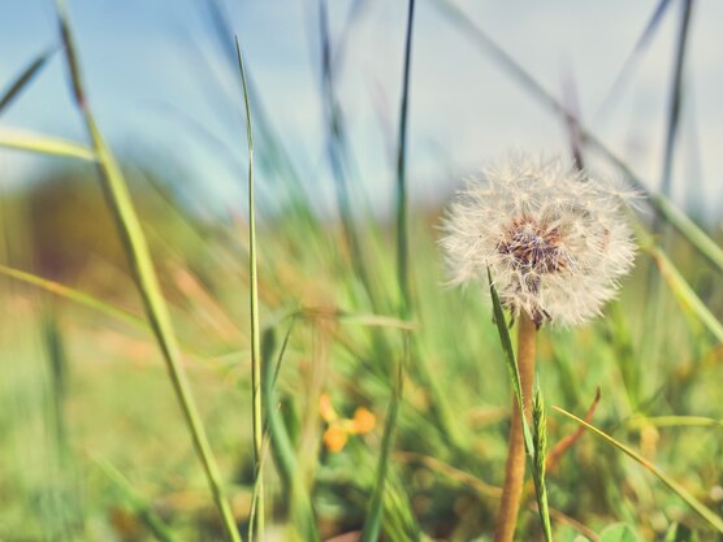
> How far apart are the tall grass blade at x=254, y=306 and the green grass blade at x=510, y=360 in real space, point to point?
5.6 cm
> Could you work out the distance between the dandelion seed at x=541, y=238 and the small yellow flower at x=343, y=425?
12.3 cm
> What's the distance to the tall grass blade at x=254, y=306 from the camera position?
23.7 cm
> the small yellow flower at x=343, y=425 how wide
1.5 cm
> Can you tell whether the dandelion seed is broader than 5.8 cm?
nope
